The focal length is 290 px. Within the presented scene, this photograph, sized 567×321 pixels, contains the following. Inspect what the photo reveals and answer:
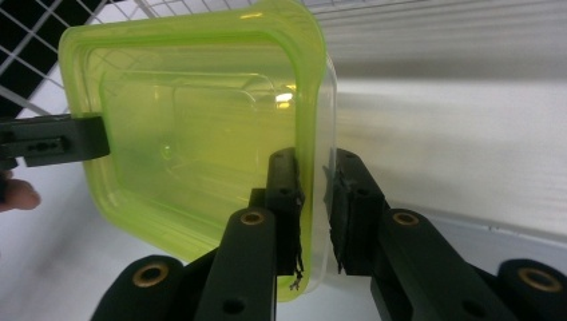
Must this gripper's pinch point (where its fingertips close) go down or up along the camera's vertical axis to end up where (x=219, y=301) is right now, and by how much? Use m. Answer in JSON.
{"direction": "down", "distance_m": 0.017}

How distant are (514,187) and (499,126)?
0.033m

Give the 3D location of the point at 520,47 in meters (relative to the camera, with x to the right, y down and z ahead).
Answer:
(0.130, -0.062, 0.158)

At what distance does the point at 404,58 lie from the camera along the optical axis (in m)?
0.184

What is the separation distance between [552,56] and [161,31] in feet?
0.630

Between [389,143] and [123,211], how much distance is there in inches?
6.41

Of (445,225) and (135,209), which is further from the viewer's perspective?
(135,209)

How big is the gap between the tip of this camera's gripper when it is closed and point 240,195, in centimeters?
4.7

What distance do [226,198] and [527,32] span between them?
0.620ft

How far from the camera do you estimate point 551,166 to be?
127 mm

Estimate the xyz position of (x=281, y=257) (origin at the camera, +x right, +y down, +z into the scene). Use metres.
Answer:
(0.000, 0.025, 0.076)

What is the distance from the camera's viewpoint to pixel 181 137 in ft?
0.536

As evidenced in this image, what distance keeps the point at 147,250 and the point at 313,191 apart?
0.171 m

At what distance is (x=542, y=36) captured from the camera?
0.512 feet

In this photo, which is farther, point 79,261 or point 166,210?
point 79,261

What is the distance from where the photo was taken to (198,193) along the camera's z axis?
0.162 metres

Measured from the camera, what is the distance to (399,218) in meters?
0.071

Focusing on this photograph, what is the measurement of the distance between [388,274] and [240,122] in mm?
95

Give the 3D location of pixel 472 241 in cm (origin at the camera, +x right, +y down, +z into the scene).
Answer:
(9.1, 3.9, 13.8)

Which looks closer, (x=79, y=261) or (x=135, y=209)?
(x=135, y=209)

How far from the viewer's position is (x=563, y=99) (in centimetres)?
13.8

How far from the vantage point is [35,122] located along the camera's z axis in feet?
0.511

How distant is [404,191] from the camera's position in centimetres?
14.7

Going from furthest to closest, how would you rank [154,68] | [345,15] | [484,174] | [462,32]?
[345,15] > [462,32] > [154,68] > [484,174]

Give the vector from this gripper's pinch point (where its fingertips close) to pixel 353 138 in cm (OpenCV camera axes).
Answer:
(3.3, -1.9, 6.0)

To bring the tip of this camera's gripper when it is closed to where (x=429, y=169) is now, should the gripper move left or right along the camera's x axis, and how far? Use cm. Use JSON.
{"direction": "right", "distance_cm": 6.6}

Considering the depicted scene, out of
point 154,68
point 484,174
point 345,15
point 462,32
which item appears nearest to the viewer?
point 484,174
